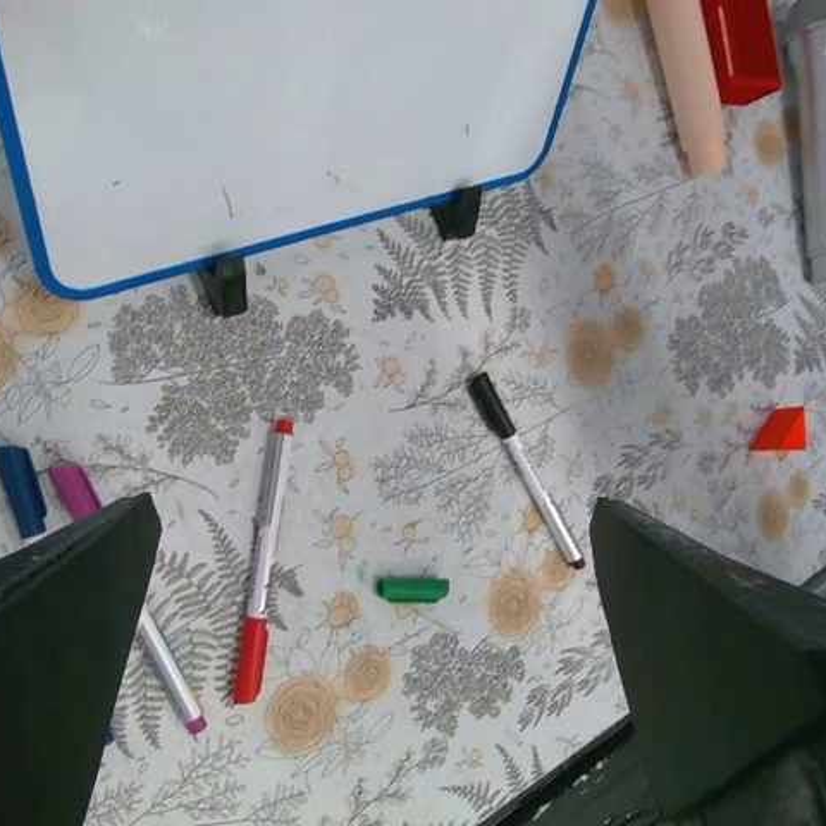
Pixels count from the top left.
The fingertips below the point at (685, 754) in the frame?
no
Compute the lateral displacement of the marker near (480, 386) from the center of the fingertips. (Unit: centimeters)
right 6.2 centimeters
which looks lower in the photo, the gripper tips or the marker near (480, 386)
the gripper tips
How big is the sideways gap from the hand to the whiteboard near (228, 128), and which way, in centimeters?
left 6.3 centimeters
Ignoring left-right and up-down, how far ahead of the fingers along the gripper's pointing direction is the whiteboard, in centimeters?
~21.4 centimeters
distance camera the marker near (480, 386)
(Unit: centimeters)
~44.2 centimeters
